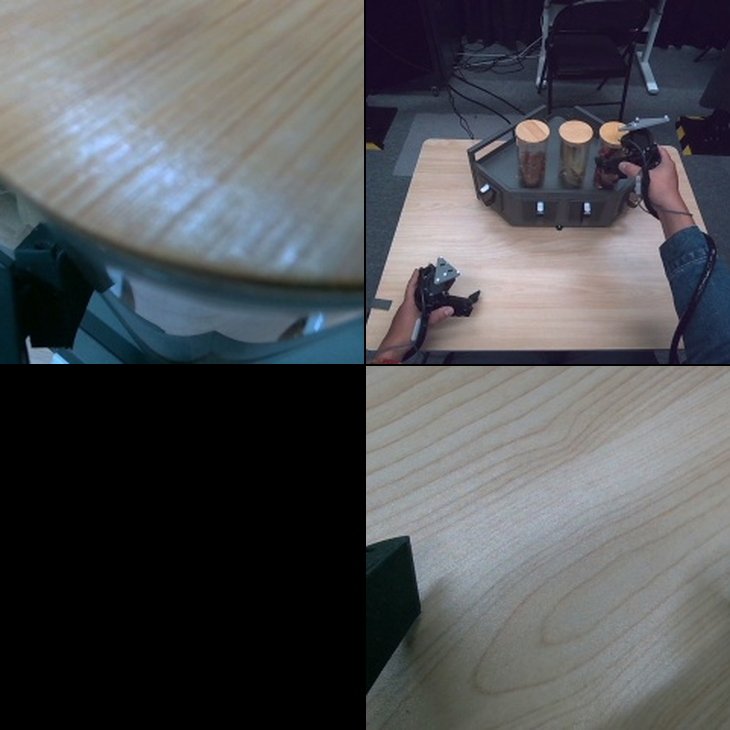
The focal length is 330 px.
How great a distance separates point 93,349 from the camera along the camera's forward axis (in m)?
0.14

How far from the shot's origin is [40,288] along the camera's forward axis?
2.93 inches

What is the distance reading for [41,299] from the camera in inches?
2.94

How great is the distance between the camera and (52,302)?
2.92 inches
